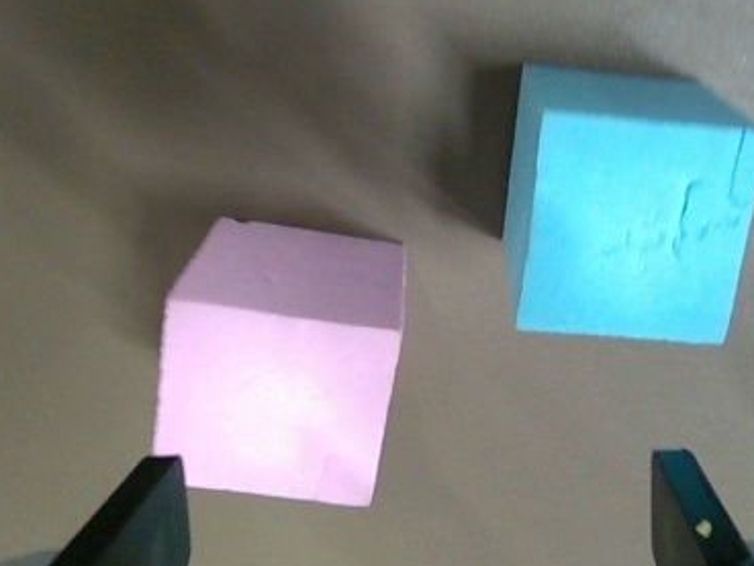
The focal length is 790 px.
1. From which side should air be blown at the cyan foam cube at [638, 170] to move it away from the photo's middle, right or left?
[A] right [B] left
B
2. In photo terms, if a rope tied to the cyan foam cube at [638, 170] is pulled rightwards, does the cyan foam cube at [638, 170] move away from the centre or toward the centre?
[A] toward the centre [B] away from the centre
B
